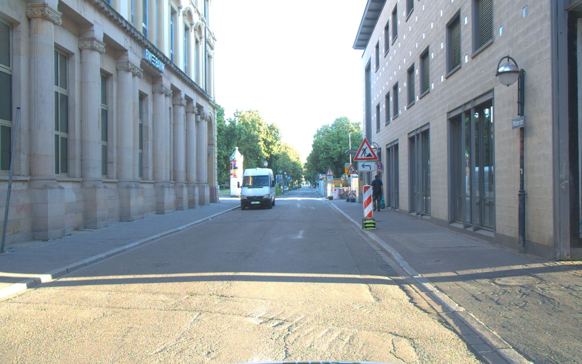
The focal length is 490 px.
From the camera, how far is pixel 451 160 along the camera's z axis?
49.6ft

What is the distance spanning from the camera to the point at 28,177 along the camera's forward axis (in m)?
12.9

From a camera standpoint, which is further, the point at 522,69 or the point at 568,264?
the point at 522,69

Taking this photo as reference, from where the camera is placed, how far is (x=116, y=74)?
62.3 feet

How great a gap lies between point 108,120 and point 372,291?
48.1 feet

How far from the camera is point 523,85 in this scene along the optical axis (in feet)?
31.8

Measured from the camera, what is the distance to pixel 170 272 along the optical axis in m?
8.84

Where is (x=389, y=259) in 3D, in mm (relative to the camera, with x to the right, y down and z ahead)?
(1998, 1622, 10367)

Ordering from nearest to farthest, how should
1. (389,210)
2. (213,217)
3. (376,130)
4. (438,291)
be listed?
1. (438,291)
2. (213,217)
3. (389,210)
4. (376,130)

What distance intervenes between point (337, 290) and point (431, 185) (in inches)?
431

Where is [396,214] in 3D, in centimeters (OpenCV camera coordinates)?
(451, 152, 2180)

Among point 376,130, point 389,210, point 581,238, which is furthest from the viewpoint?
point 376,130

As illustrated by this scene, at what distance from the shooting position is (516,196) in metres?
10.3

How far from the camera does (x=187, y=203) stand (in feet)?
90.4

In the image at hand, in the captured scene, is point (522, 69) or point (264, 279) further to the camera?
point (522, 69)

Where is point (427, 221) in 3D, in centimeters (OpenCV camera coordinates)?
(475, 144, 1760)

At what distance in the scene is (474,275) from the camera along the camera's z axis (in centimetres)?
802

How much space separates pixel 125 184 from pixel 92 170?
300 cm

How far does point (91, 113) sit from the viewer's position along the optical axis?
16011 mm

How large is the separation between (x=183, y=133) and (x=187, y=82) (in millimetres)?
2793

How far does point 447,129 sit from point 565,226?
7.11 m

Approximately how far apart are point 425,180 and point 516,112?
8779 millimetres

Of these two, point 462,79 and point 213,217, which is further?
point 213,217
